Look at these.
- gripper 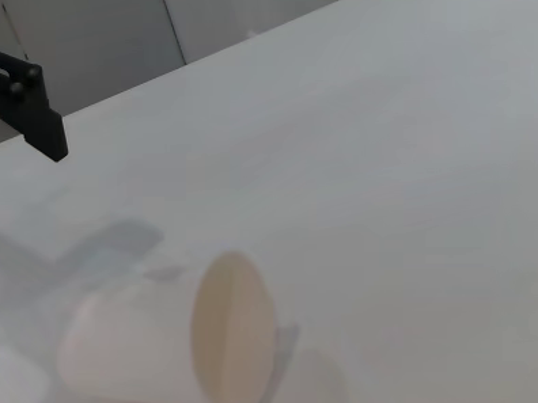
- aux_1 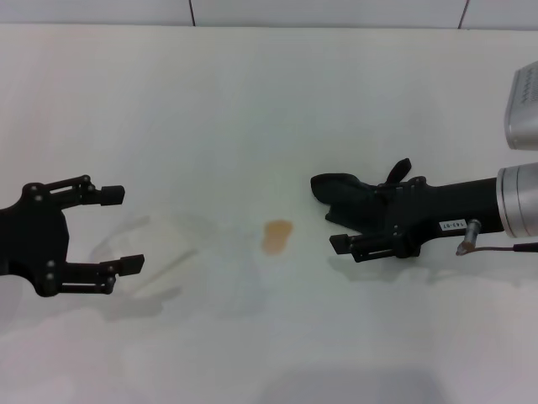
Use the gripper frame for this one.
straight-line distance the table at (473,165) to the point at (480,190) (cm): 2.8
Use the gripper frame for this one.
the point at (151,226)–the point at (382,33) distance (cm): 28.6
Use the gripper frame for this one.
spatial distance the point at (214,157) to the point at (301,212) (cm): 10.8
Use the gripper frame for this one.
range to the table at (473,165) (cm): 49.3
